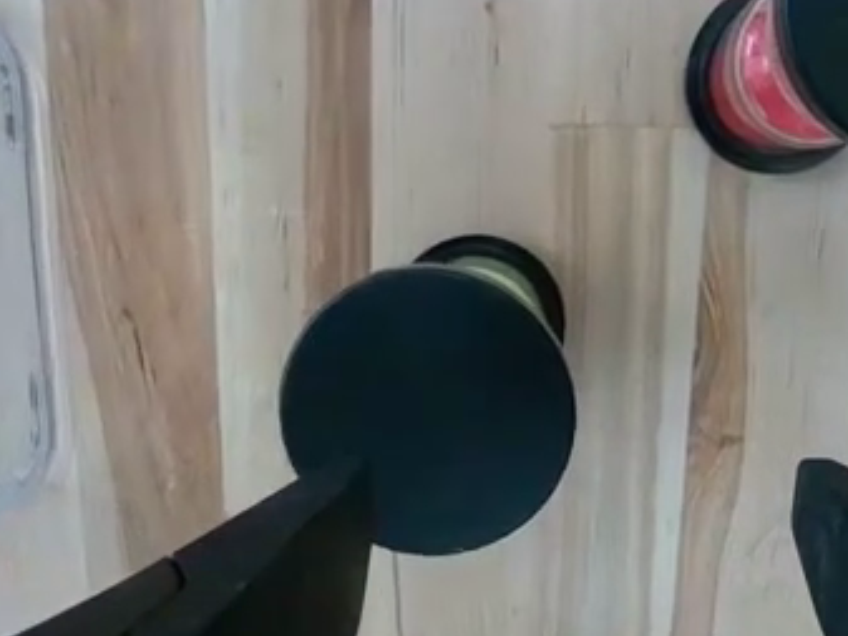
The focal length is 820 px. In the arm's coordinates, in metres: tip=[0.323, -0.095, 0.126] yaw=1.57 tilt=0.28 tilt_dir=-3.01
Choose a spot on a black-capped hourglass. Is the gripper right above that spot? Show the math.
Black-capped hourglass: at (431, 400)
Where the gripper would land: (579, 480)
Gap right in the picture ≈ -0.022 m
Gap up in the picture ≈ 0.012 m
Picture right, in the arm's axes = (cos(yaw), sin(yaw)) = (cos(1.57), sin(1.57)) = (0.001, 1.000)
Picture up, in the arm's axes = (-sin(yaw), cos(yaw)) = (-1.000, 0.001)
Move = gap right * picture right + gap up * picture up = -0.022 * (0.001, 1.000) + 0.012 * (-1.000, 0.001) = (-0.012, -0.022) m
Target = tip + move = (0.323, -0.095) + (-0.012, -0.022) = (0.311, -0.117) m
Length of the move = sqrt((-0.012)^2 + (-0.022)^2) = 0.025 m
Lined up (within 0.02 m)? 0.025 >= 0.02, so no
